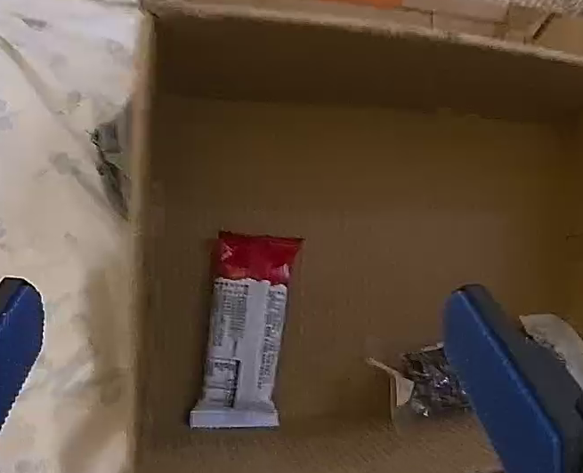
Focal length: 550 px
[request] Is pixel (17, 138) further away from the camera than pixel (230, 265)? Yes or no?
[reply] yes
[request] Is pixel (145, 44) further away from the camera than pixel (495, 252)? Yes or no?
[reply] no
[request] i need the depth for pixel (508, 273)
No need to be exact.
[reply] 13 in
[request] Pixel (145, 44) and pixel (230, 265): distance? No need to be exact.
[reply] 5 in
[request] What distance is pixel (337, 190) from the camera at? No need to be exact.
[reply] 12 in
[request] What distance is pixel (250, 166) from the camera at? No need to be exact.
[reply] 11 in
